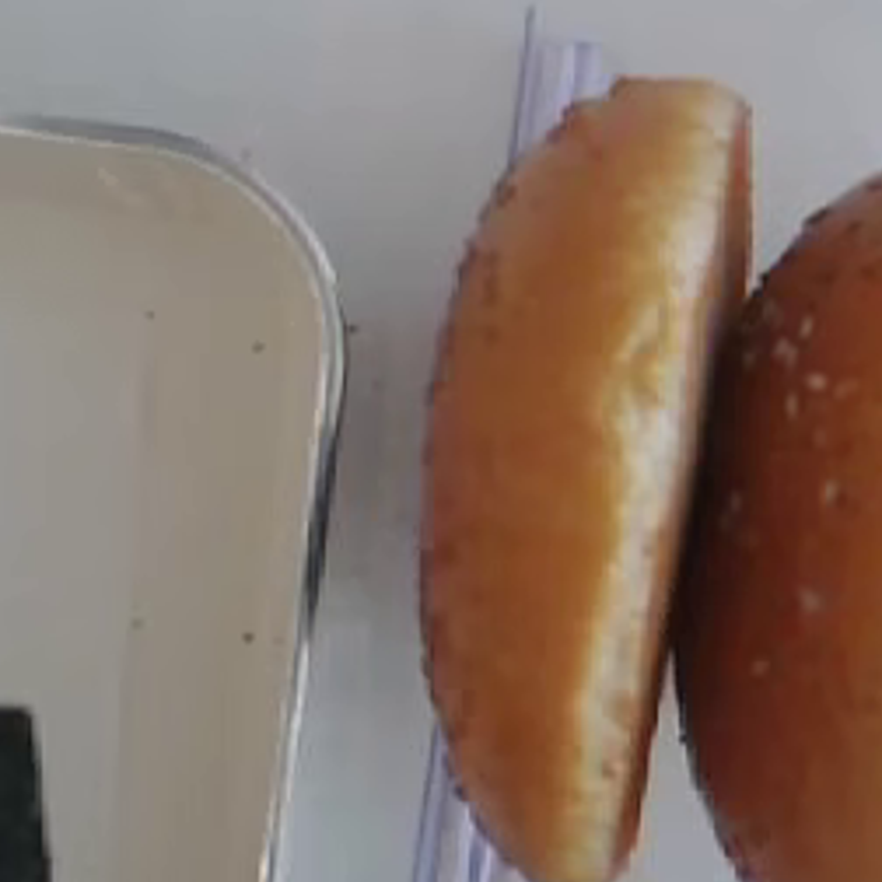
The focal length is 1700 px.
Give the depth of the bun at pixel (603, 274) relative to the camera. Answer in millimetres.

Approximately 159 millimetres.

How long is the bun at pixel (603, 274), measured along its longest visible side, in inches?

Approximately 3.1 inches.

